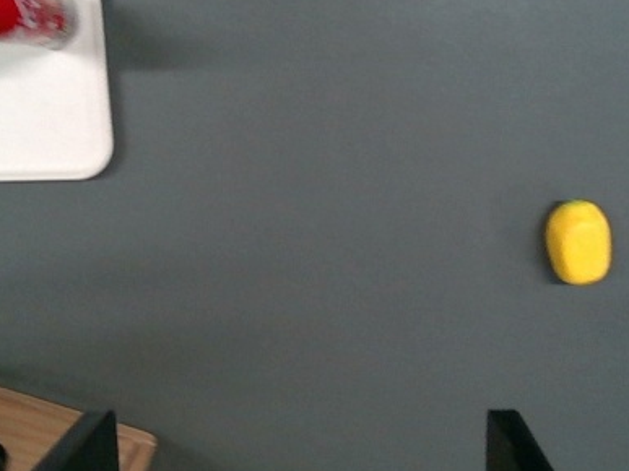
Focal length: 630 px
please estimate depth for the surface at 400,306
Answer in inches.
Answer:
Close to 24 in.
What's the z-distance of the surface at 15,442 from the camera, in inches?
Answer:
I'd say 22 in.
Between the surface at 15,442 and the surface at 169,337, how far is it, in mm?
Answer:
Around 158 mm.
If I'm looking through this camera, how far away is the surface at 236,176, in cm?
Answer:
The surface at 236,176 sits about 58 cm away.
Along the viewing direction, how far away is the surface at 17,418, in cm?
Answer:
59 cm from the camera.
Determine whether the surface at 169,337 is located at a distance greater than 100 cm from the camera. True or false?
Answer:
false
